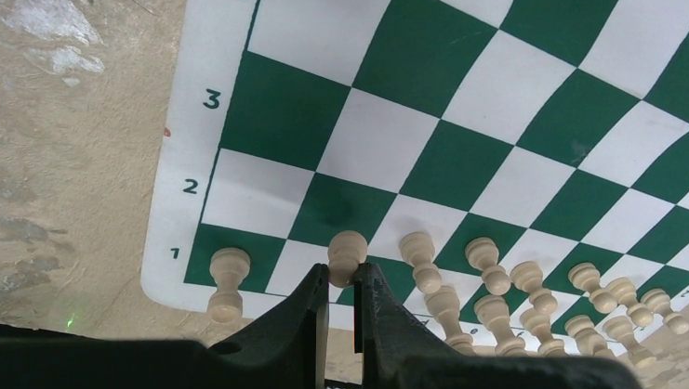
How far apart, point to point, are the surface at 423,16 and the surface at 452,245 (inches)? 4.3in.
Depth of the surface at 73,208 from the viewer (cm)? 15.8cm.
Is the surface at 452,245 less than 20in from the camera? Yes.
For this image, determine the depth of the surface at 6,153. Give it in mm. 142mm.
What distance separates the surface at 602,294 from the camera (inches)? 7.9in.
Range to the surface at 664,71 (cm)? 14.9cm.
